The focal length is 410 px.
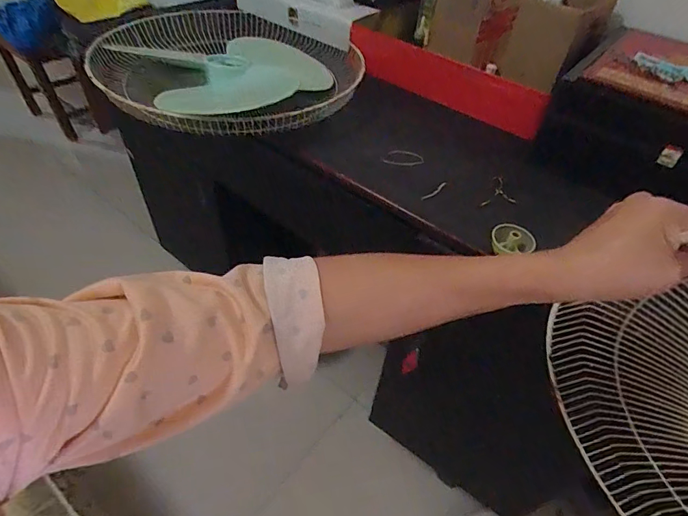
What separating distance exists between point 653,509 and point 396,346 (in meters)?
0.525

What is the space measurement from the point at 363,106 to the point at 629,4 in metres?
0.639

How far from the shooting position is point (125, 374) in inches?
8.55

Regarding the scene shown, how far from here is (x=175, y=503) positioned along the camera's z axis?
1.004 m

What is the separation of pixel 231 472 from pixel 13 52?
191.5cm

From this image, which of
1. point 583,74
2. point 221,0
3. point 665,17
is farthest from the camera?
point 221,0

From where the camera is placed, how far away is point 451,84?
0.734 m

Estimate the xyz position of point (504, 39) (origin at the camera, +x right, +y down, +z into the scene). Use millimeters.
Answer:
(289, -393, 724)

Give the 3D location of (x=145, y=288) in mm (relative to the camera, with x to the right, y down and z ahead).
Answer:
(-116, 18, 245)

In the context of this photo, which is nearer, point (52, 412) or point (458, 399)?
point (52, 412)

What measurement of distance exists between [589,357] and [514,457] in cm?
55.7

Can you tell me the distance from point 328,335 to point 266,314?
0.054 meters

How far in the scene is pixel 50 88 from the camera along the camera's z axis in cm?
193.7

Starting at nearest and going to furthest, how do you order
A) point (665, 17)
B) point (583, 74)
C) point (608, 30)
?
1. point (583, 74)
2. point (608, 30)
3. point (665, 17)

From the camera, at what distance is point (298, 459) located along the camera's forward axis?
3.611 feet

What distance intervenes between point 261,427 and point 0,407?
105.3cm

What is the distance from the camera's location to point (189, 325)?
0.803ft

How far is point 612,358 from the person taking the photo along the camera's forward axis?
416mm

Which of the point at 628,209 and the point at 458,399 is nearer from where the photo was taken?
the point at 628,209

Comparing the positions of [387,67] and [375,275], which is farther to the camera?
[387,67]

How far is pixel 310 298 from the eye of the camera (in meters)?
0.283

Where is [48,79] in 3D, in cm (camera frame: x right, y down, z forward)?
(-132.9, -80.4, 190.0)

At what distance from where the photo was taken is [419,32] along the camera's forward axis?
926 millimetres
